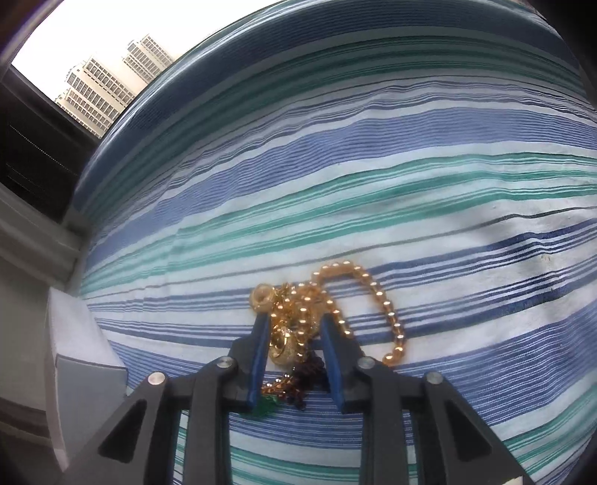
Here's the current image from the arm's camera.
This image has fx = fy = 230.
Give me the depth of the green pendant seen at column 267, row 404. Measure in centimeters. Answer in JSON. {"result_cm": 11.7}
From this vantage point, how far off is the gold ball charm seen at column 283, row 349, in centimeters? Answer in JSON. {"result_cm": 11.8}
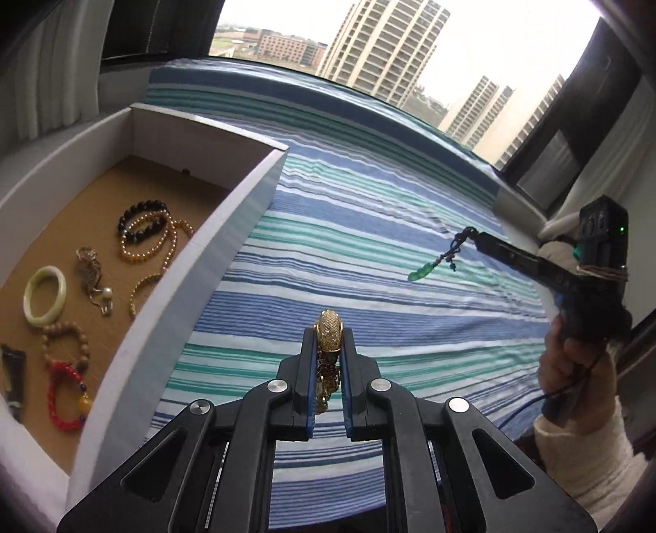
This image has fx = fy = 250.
Give me the depth of pixel column 117, row 222. Measure in centimeters. Answer in JSON. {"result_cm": 24.4}
From this vantage point, how far off is pixel column 509, row 173, in centimeters? Answer in JSON. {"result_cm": 87.3}
